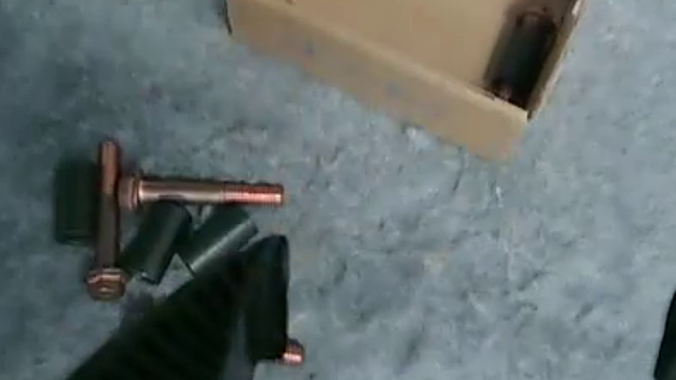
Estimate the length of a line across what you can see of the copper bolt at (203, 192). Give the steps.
True span ≈ 7.4 cm
Edges: (118, 192), (283, 192)
Span in the image = 283 − 118 = 165 px
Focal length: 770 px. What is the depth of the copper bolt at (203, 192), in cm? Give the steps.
Depth = focal length × true span ÷ span in the image = 770 × 7.4 ÷ 165 = 34.5 cm
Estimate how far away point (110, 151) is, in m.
0.364
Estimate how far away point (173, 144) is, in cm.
37.0
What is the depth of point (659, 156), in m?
0.385
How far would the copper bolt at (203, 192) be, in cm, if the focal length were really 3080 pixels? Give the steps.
Depth = focal length × true span ÷ span in the image = 3080 × 7.4 ÷ 165 = 138.1 cm
